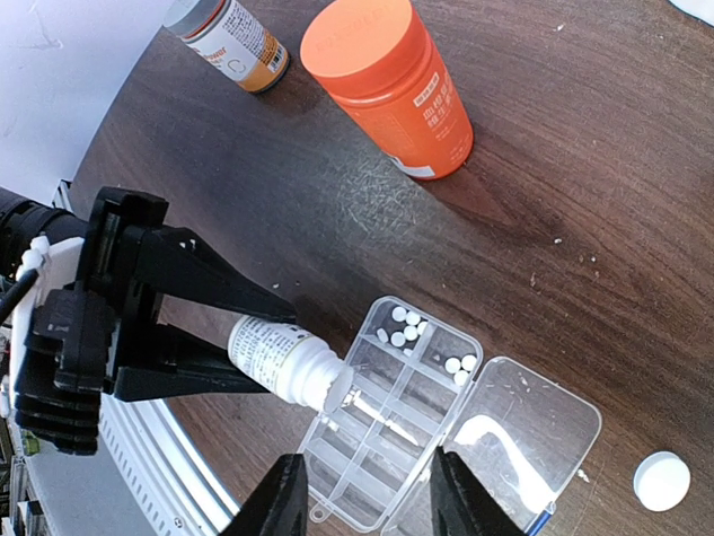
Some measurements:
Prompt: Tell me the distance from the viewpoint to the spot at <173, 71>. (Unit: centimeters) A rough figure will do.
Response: 41 cm

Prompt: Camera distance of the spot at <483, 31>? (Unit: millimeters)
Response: 224 mm

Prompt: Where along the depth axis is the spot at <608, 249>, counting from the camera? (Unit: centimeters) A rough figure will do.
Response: 17 cm

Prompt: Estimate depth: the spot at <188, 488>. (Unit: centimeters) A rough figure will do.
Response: 27 cm

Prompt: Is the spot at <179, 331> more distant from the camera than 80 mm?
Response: yes

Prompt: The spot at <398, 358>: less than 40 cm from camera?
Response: yes

